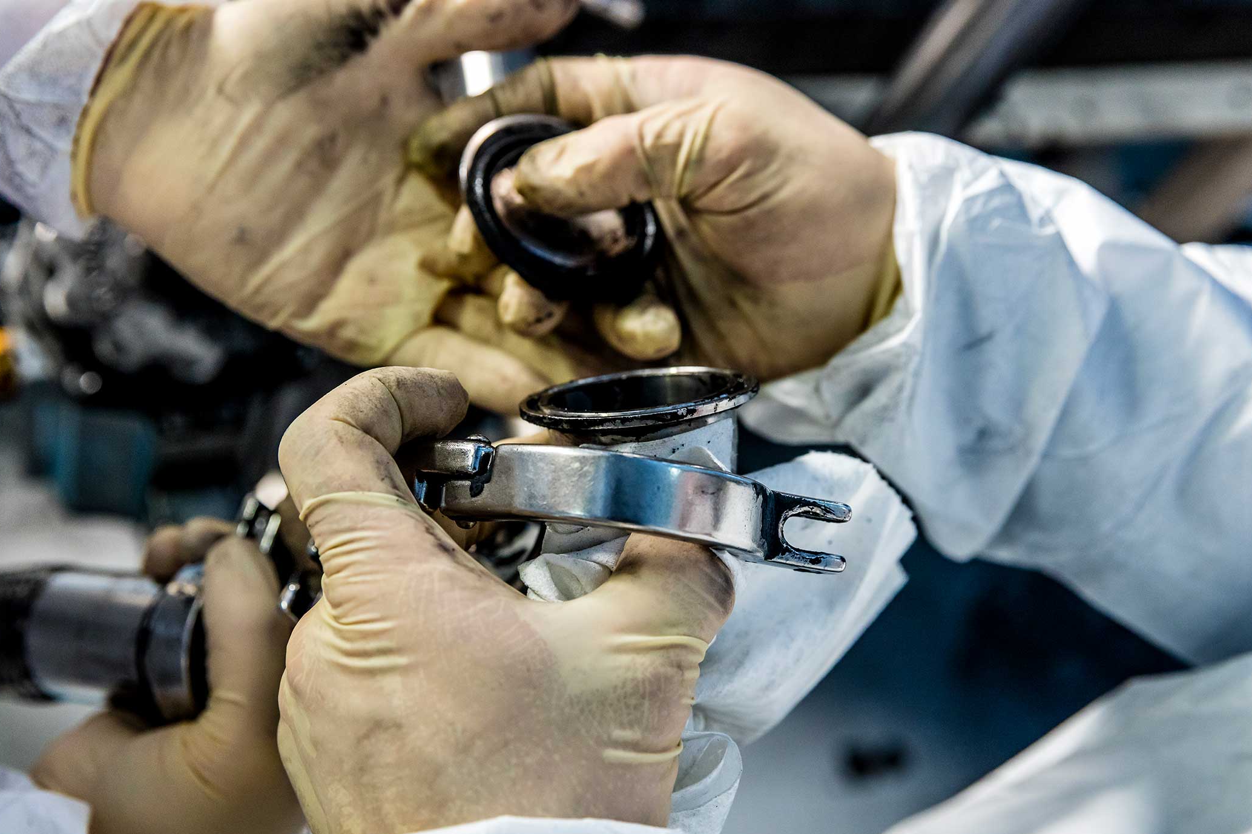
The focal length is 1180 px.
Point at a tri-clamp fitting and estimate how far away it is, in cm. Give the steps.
Pixel: (628, 468)
Edge pixels: (419, 449), (849, 507)
Size in pixels = √((849 - 419)² + (507 - 449)²) = 434 px
Real size ≈ 8.3 cm
Depth = focal length × real size / size in pixels = 1180 × 8.3 / 434 = 22.6 cm
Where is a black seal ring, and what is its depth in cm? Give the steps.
Pixel: (639, 401)
Edge pixels: (521, 413), (754, 386)
Size in pixels = √((754 - 521)² + (413 - 386)²) = 235 px
Real size ≈ 5.1 cm
Depth = focal length × real size / size in pixels = 1180 × 5.1 / 235 = 25.6 cm
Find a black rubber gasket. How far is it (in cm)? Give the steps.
Pixel: (536, 255)
Edge pixels: (470, 144), (634, 297)
Size in pixels = √((634 - 470)² + (297 - 144)²) = 224 px
Real size ≈ 5.8 cm
Depth = focal length × real size / size in pixels = 1180 × 5.8 / 224 = 30.6 cm
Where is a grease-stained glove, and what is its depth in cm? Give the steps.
Pixel: (713, 201)
Edge pixels: (486, 92), (895, 297)
Size in pixels = √((895 - 486)² + (297 - 92)²) = 457 px
Real size ≈ 12.2 cm
Depth = focal length × real size / size in pixels = 1180 × 12.2 / 457 = 31.5 cm
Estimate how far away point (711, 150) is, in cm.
29.7
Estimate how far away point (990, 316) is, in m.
0.318
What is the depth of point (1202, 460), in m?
0.333
